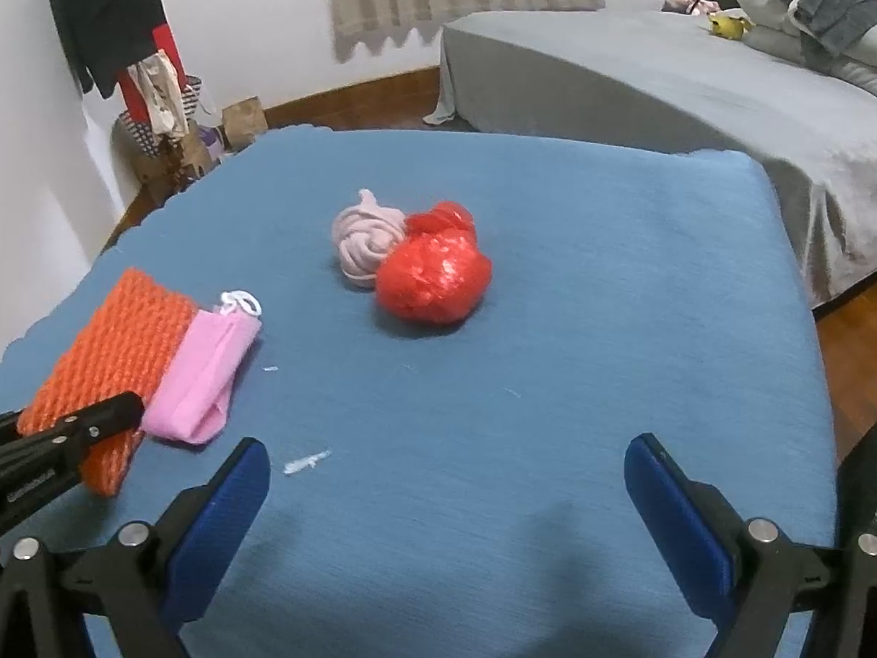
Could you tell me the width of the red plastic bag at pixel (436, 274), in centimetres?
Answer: 4.7 cm
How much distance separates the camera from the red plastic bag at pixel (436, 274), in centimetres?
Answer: 20.4 cm
